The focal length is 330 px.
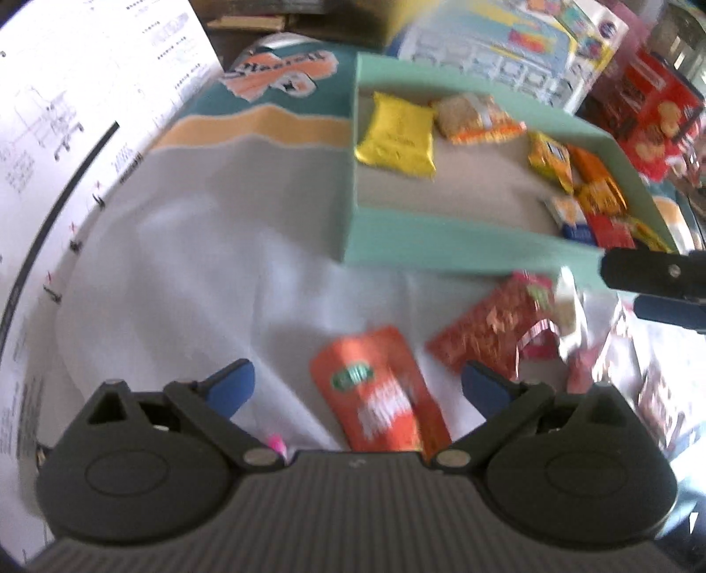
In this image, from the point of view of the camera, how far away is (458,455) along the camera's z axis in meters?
0.060

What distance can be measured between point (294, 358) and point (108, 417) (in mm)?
124

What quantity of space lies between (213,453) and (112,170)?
0.301 meters

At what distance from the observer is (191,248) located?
0.210 m

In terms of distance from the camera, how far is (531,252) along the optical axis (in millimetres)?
202

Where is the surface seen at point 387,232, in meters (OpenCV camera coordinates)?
(0.018, -0.029, 0.191)

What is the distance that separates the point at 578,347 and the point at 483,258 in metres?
0.100

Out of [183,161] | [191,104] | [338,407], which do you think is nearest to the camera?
[338,407]

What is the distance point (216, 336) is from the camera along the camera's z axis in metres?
0.184

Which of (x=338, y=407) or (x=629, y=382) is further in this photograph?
(x=629, y=382)

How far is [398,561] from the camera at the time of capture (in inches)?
1.37

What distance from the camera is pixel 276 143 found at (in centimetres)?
27.3

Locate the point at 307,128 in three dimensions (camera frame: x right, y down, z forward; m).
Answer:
(-0.048, -0.151, 0.295)

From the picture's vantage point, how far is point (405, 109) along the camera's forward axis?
11.74 inches

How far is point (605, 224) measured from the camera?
0.266 meters

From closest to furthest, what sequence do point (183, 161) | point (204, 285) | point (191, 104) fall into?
point (204, 285) < point (183, 161) < point (191, 104)

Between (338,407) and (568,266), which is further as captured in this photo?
(568,266)

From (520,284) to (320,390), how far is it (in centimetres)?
16.0

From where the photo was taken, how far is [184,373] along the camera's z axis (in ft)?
0.554

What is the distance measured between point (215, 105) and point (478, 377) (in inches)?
14.27

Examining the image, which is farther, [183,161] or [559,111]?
[559,111]

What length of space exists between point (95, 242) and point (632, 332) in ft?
1.607

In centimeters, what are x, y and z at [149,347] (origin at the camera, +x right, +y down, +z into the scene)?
(-12.8, 4.0, 17.1)
